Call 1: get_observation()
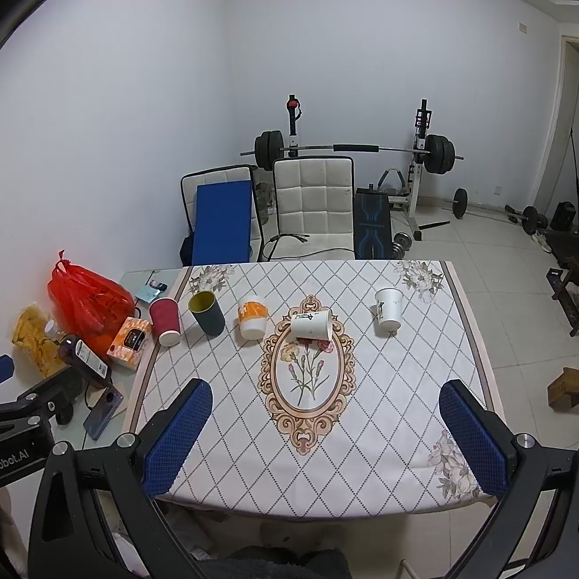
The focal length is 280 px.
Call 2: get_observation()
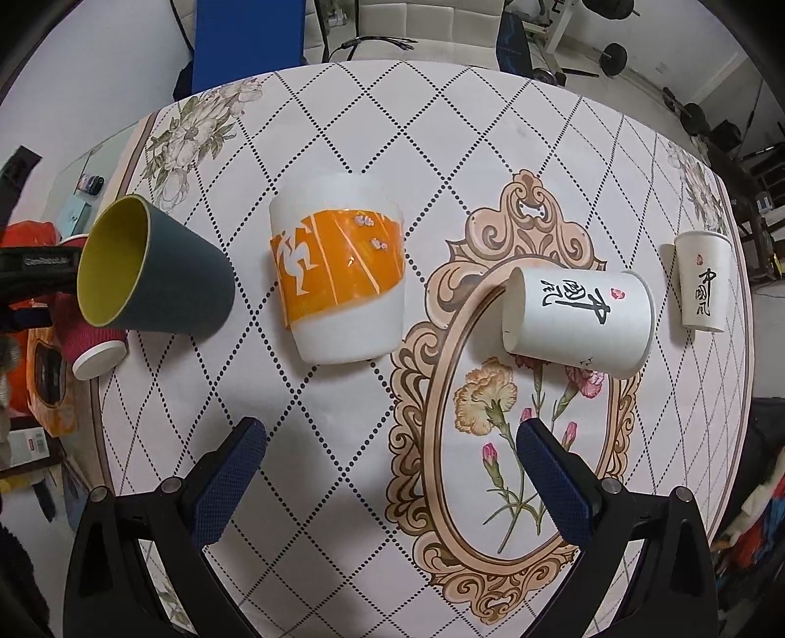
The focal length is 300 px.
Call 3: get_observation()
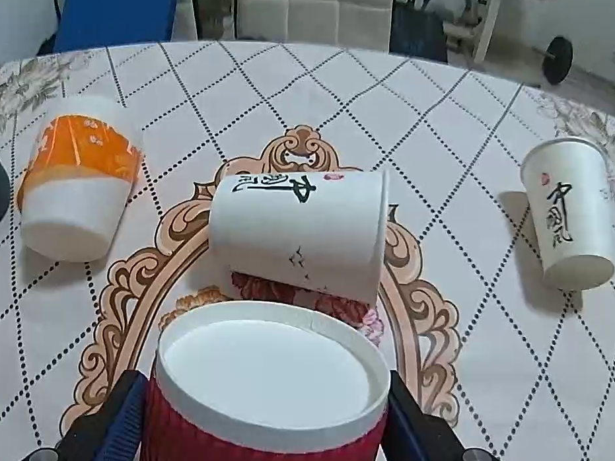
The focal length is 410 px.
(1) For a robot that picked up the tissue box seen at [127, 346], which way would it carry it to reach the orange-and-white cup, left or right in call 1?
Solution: right
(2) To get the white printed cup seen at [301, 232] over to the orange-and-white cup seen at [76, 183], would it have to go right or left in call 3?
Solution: left
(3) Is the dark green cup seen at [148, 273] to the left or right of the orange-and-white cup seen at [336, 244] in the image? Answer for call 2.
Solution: left
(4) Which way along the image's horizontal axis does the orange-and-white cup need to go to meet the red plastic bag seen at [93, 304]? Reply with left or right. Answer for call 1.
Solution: left
